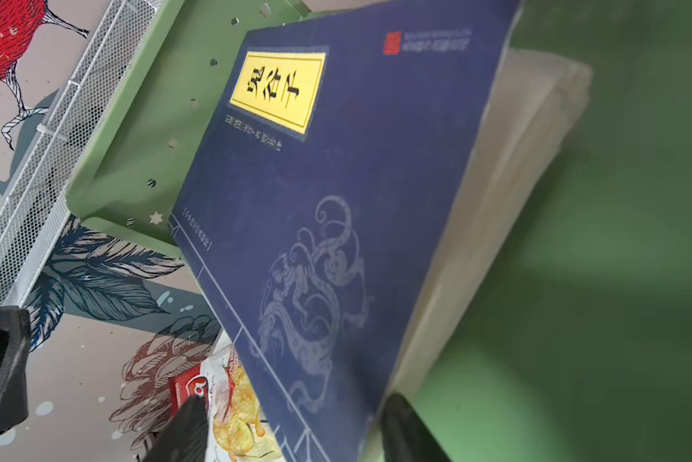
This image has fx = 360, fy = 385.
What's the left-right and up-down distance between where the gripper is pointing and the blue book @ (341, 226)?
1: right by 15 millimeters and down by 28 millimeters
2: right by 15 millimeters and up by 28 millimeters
2
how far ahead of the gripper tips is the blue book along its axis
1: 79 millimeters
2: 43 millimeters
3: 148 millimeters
2
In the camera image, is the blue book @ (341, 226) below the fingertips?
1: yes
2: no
2
